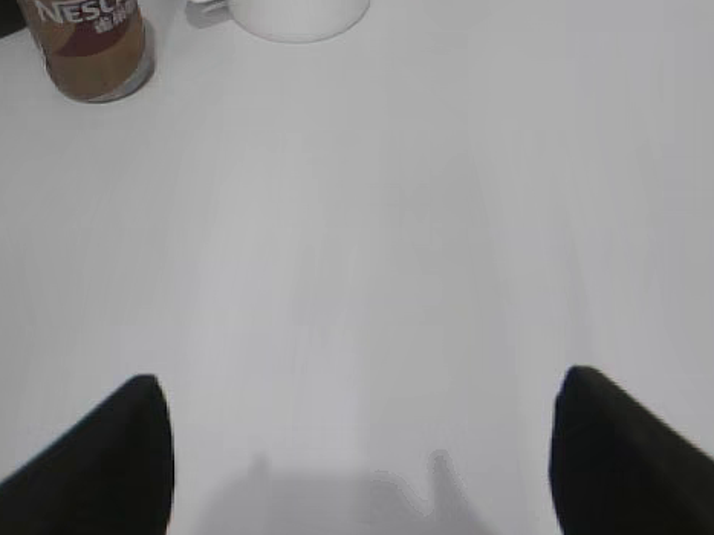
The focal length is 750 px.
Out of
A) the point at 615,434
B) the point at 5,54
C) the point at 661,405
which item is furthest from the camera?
the point at 5,54

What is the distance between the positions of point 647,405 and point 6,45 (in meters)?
0.389

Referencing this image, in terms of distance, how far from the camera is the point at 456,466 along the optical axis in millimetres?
286

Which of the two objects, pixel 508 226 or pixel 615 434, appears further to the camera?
pixel 508 226

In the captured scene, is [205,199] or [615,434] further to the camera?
[205,199]

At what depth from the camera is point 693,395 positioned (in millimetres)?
303

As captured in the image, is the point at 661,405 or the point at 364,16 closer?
the point at 661,405

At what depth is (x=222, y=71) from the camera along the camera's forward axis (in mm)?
421

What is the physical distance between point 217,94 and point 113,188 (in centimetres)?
8.1

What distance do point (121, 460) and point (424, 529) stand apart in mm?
196

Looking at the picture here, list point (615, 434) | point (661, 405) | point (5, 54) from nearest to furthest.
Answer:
point (615, 434)
point (661, 405)
point (5, 54)

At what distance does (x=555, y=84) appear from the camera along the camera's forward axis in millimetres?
410

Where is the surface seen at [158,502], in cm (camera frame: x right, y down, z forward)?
(-3.0, 3.5, 11.3)

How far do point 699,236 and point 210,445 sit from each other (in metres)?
0.239

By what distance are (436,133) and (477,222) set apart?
6.1cm

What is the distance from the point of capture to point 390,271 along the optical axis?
340 millimetres

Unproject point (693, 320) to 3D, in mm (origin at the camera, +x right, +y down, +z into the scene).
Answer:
(146, 23, 323)

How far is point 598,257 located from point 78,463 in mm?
292

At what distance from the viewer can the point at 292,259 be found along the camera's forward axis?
34.5 centimetres

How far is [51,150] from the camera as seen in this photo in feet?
1.269

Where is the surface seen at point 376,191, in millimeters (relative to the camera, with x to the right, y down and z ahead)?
(10, -37, 367)

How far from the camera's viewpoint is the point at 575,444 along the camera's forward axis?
10.8 cm

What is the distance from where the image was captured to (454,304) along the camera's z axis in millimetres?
329
